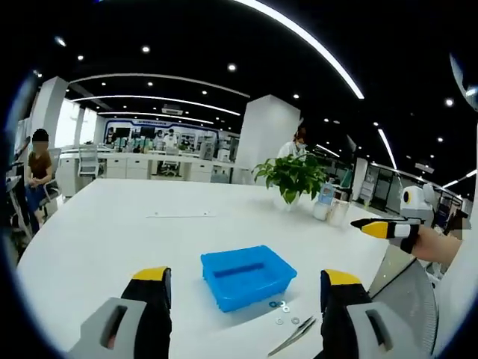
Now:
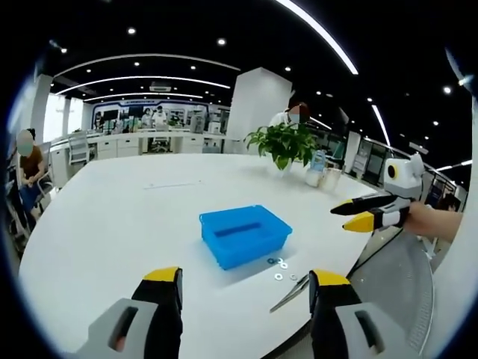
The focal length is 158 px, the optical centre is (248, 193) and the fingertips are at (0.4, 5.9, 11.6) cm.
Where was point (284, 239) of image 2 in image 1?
[287, 282]
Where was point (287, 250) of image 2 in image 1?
[290, 292]
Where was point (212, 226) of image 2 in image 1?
[213, 268]
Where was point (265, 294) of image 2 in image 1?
[264, 338]
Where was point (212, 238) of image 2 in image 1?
[213, 280]
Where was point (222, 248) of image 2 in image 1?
[222, 290]
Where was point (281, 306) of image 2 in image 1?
[281, 350]
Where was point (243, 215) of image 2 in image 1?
[247, 256]
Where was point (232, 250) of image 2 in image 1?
[233, 293]
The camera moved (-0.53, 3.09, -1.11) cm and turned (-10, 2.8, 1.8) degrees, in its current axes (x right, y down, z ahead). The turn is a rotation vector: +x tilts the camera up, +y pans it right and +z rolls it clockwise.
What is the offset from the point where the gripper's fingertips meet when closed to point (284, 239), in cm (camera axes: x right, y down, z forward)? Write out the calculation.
Match in image 1: (287, 282)
Lens distortion: too large to triangulate
Estimated depth: about 32.4 cm
Right of the camera: about 7.8 cm
Down from the camera: about 10.0 cm
From the fingertips = (right, down, depth) - fingertips = (7.8, 10.0, 32.4) - (0.4, 5.9, 11.6) = (7.4, 4.1, 20.8) cm
Would the fingertips close on that exact spot? no
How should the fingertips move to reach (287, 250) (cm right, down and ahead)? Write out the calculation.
Match in image 1: (290, 292)
Lens distortion: too large to triangulate
Estimated depth: about 33.8 cm
Right of the camera: about 9.1 cm
Down from the camera: about 13.0 cm
From the fingertips = (right, down, depth) - fingertips = (9.1, 13.0, 33.8) - (0.4, 5.9, 11.6) = (8.7, 7.1, 22.2) cm
Would the fingertips close on that exact spot? no
